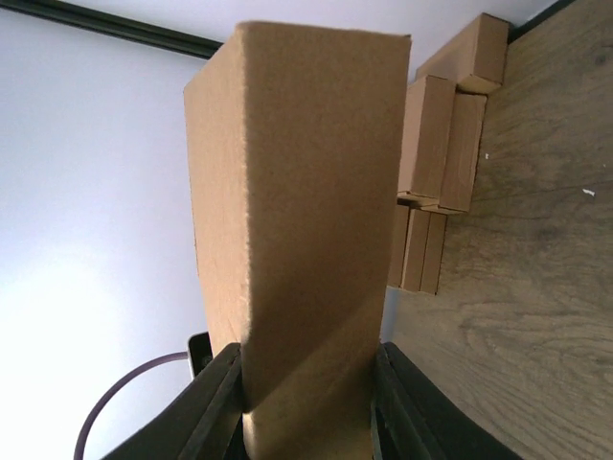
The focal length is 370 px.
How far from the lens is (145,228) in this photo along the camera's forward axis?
2.324ft

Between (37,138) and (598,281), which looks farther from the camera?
(37,138)

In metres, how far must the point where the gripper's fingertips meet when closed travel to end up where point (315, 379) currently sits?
0.01

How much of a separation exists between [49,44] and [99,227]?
0.34 metres

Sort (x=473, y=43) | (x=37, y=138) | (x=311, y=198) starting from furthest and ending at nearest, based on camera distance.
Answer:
(x=37, y=138)
(x=473, y=43)
(x=311, y=198)

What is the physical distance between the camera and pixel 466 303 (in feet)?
1.78

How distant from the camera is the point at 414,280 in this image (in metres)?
0.61

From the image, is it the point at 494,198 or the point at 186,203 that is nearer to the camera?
the point at 494,198

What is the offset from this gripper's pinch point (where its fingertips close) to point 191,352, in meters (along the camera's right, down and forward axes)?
(-0.087, 0.057, 0.184)

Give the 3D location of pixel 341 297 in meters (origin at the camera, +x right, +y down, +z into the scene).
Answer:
(0.008, 0.014, 0.078)

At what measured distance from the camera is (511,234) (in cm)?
47.9

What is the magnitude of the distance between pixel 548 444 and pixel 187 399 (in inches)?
18.18

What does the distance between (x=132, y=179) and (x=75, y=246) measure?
159mm

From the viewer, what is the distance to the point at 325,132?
0.220 ft

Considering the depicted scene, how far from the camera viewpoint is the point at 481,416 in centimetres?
47.9

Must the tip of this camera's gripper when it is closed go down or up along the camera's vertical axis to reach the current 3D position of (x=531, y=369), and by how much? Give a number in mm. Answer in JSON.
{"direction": "down", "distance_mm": 123}

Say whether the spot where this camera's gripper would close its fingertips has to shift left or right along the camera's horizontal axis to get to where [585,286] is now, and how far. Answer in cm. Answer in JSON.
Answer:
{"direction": "right", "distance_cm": 28.1}

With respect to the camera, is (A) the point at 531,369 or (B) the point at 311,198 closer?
(B) the point at 311,198

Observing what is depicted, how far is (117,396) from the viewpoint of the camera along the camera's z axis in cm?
69.5

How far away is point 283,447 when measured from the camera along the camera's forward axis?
0.09 metres

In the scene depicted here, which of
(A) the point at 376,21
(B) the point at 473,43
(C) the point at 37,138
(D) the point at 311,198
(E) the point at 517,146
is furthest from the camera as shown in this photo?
(C) the point at 37,138

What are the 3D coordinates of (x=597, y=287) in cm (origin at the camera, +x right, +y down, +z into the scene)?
(28.5, 5.7, 36.0)

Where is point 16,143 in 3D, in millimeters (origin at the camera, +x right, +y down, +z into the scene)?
(-508, -153, 652)

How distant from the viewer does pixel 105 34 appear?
68.3 centimetres

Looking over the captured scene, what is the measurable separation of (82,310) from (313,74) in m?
0.76

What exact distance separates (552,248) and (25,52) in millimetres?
875

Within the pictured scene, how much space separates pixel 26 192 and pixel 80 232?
0.11m
